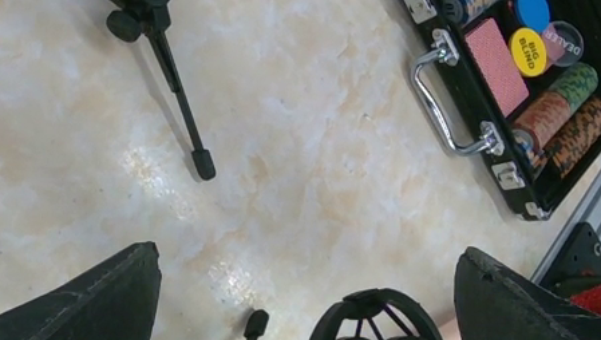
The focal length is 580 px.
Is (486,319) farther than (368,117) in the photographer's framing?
No

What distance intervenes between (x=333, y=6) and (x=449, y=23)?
0.345 ft

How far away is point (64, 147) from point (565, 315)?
13.14 inches

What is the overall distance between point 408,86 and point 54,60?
0.999 ft

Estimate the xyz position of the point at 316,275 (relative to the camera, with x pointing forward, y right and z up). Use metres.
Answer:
(0.454, 0.013, -0.083)

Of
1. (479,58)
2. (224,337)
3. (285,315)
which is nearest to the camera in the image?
(224,337)

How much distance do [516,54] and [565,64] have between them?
0.258ft

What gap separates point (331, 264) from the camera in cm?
46.3

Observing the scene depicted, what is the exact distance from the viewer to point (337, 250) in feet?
1.535

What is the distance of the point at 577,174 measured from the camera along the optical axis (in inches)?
23.63

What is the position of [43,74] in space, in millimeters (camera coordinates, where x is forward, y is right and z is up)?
(364, -162, 60)

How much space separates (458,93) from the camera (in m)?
0.547

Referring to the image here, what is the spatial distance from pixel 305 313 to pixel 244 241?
0.252 feet

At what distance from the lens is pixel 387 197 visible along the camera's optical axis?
0.503 metres

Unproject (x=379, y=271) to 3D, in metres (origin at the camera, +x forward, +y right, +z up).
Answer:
(0.488, 0.067, -0.086)

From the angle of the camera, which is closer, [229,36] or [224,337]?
[224,337]

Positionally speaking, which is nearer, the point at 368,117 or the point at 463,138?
the point at 368,117

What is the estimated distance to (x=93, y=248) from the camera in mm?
366

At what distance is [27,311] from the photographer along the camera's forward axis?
0.099 meters

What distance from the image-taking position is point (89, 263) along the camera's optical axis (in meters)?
0.364

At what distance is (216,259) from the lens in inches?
16.17

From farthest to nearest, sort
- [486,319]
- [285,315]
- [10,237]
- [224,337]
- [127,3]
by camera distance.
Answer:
[285,315] → [224,337] → [127,3] → [10,237] → [486,319]

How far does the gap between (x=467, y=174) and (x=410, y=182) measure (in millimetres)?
77
